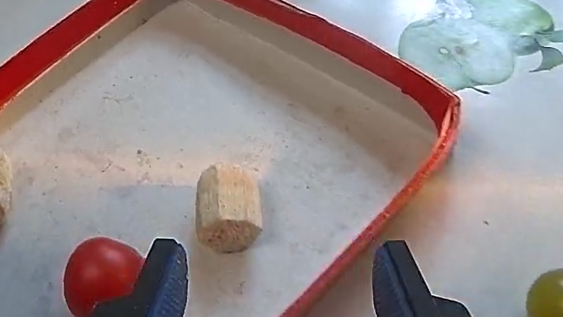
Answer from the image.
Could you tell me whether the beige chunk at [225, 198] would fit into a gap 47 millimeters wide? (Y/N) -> Y.
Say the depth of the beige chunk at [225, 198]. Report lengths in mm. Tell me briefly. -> It's about 195 millimeters away.
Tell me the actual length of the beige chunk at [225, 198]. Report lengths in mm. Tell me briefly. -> That's around 34 millimeters.
